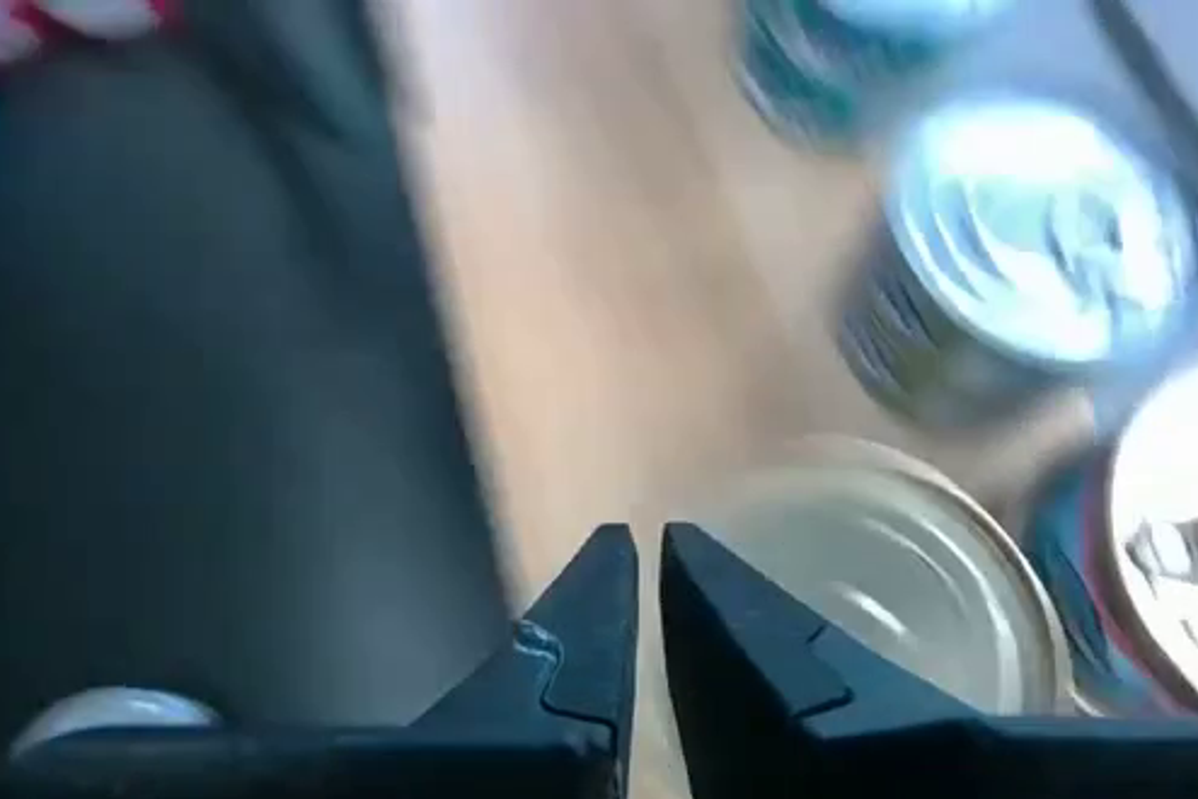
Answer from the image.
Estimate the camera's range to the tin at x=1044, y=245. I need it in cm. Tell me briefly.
Maybe 20.8 centimeters.
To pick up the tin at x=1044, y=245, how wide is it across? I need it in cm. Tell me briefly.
Roughly 7.9 centimeters.
